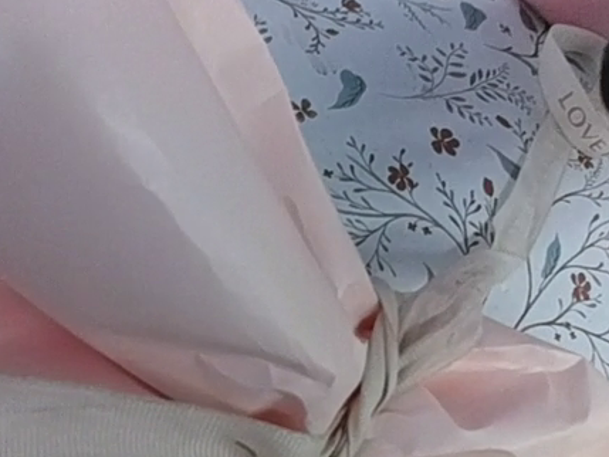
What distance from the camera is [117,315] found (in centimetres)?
6.6

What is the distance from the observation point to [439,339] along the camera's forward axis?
4.01 inches

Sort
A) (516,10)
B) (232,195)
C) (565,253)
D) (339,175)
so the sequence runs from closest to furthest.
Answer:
(232,195)
(339,175)
(565,253)
(516,10)

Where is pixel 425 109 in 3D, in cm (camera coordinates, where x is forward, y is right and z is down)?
(22.1, 5.7, -5.7)

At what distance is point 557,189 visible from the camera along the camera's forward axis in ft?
0.745

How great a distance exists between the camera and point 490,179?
0.214 metres

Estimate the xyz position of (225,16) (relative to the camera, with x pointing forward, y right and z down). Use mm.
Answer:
(95, -17, -45)

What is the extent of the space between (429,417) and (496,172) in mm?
157

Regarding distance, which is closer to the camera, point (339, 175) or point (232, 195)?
point (232, 195)

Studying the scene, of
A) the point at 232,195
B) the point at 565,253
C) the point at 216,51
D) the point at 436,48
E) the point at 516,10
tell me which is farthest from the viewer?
the point at 516,10

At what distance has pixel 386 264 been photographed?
0.581 feet

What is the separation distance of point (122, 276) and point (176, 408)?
2.3cm

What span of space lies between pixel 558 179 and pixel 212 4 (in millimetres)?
208

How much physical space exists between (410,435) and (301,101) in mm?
148

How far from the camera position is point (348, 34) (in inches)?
9.02

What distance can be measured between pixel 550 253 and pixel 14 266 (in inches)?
8.38

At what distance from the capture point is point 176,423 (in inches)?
2.72

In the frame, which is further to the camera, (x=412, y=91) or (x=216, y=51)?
(x=412, y=91)

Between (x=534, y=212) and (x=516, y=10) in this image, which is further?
(x=516, y=10)

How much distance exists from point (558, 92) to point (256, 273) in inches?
9.81

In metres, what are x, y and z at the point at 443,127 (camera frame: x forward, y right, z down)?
(0.219, 0.065, -0.048)

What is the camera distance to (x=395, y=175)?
0.647ft

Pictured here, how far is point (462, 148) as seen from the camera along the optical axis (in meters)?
0.217
